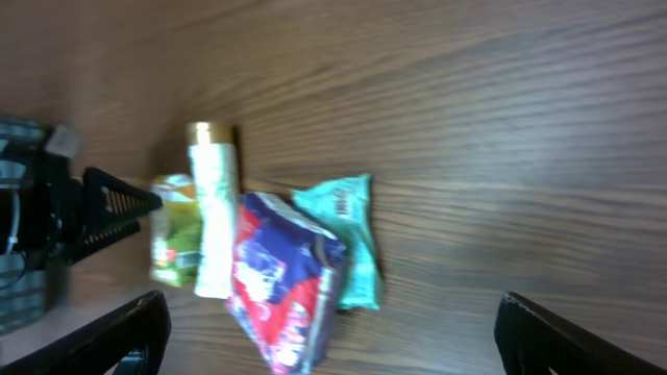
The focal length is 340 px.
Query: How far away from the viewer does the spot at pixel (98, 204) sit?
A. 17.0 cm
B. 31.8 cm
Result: B
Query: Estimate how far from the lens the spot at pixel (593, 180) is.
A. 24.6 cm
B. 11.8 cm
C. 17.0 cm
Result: A
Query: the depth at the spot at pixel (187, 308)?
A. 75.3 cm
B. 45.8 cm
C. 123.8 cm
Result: B
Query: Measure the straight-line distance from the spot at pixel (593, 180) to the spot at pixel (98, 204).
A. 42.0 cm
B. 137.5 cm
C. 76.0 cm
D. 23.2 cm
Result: A
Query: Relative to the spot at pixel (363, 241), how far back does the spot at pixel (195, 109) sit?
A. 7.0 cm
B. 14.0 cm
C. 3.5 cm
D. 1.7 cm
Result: B
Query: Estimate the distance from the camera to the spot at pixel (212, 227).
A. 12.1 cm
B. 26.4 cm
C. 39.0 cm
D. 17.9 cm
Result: C
